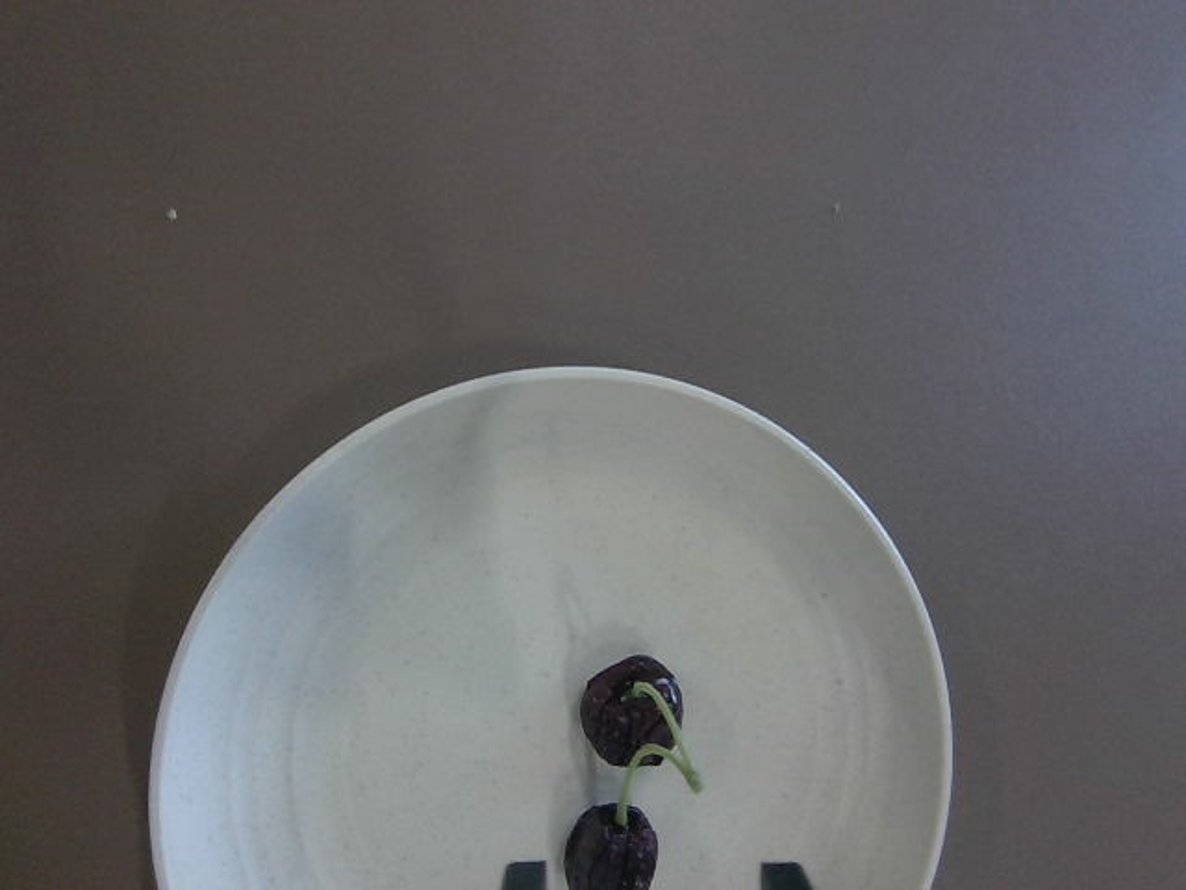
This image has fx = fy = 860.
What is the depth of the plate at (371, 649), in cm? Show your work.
Real span ~ 18.4 cm
Opposite edges: (188, 628), (931, 628)
Span in pixels = 931 - 188 = 743 px
Depth = focal length * real span / span in pixels = 860 * 18.4 / 743 = 21.3 cm
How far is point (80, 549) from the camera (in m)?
0.22
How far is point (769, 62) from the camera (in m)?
0.26
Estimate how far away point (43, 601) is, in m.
0.21
